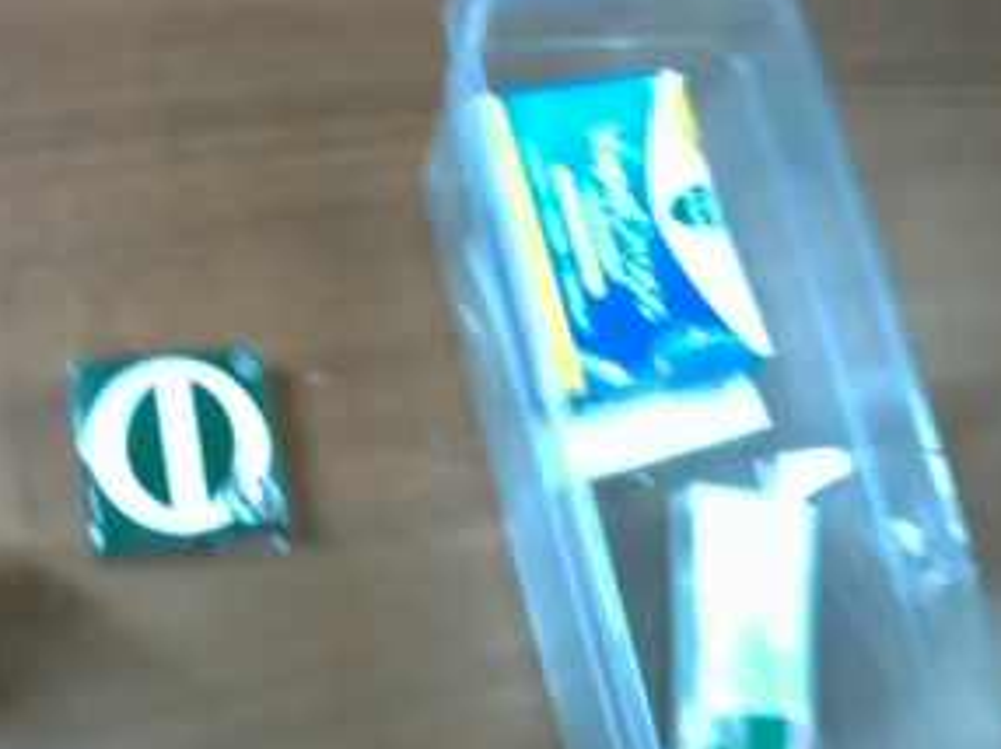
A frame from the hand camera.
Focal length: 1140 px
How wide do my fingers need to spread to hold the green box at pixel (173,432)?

0.062 m.

